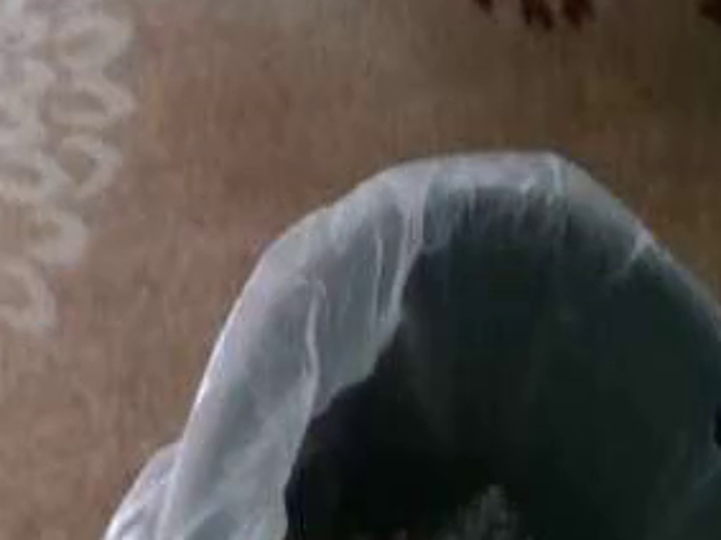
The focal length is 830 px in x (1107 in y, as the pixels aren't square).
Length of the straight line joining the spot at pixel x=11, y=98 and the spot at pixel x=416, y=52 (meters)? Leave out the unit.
0.301
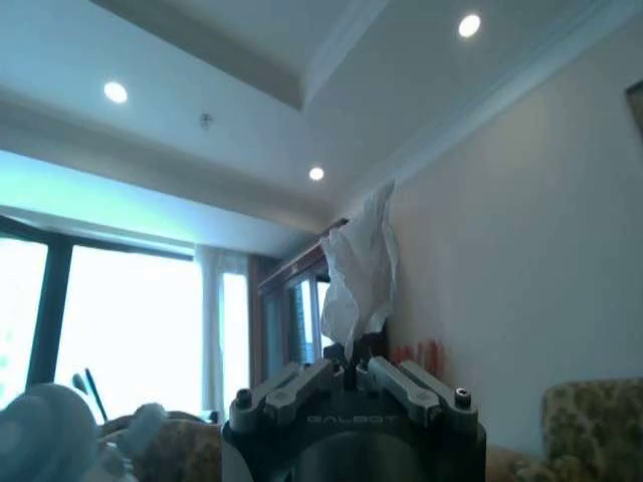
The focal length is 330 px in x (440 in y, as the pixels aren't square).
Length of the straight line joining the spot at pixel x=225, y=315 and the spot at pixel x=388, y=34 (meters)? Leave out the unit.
2.872
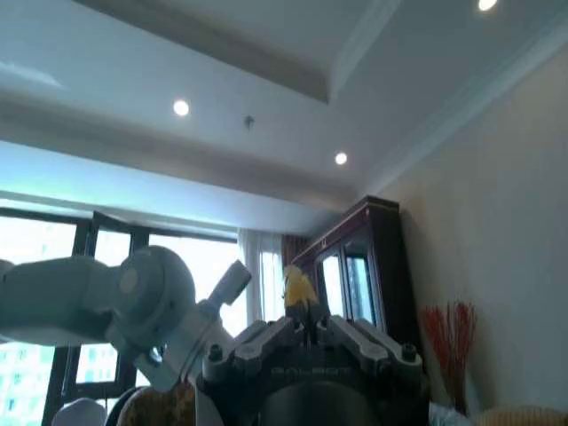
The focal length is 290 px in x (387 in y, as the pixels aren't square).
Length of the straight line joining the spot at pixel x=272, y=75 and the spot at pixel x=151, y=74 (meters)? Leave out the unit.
0.824
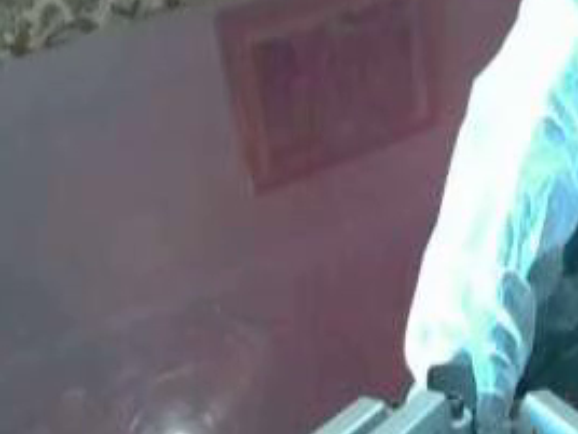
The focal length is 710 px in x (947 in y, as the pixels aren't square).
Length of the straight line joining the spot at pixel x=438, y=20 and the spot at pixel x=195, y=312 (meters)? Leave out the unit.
0.370
